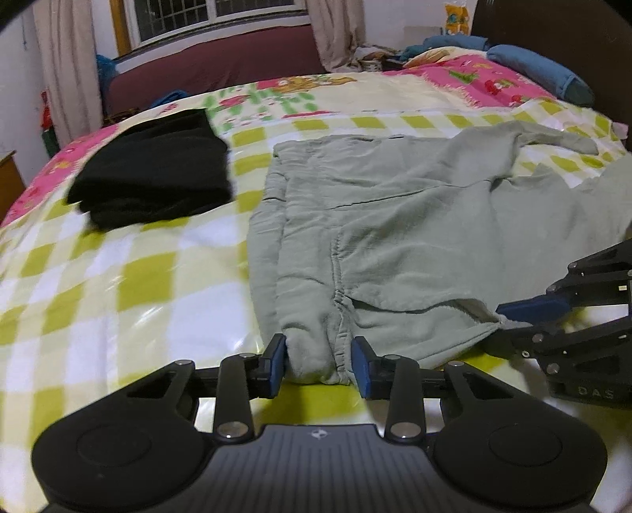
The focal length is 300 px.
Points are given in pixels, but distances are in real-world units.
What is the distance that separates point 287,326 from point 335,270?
0.161 feet

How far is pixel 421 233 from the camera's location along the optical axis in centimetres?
22.1

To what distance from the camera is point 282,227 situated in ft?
0.747

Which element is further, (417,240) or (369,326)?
(417,240)

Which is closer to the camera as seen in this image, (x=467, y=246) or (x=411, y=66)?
(x=467, y=246)

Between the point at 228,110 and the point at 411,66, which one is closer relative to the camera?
the point at 228,110

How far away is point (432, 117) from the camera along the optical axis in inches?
21.04

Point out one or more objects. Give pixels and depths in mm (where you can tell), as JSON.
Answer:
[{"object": "folded black garment", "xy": [154, 173], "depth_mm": 297}, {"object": "blue pillow", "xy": [541, 71]}, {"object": "checked yellow-green bed cover", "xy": [118, 284], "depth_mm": 219}]

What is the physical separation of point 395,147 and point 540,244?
20.8 centimetres

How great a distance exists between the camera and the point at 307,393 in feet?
0.489

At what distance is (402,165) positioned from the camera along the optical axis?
0.994ft

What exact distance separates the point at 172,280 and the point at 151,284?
2.0cm

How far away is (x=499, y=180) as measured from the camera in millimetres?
289

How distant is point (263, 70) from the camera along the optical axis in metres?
1.641

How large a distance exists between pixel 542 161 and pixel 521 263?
14.67 inches

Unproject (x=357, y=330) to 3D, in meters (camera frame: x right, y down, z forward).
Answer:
(0.023, 0.032, 0.167)

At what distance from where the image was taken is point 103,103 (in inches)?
56.95

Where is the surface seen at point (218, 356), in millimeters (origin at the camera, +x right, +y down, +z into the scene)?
(-62, 52, 176)
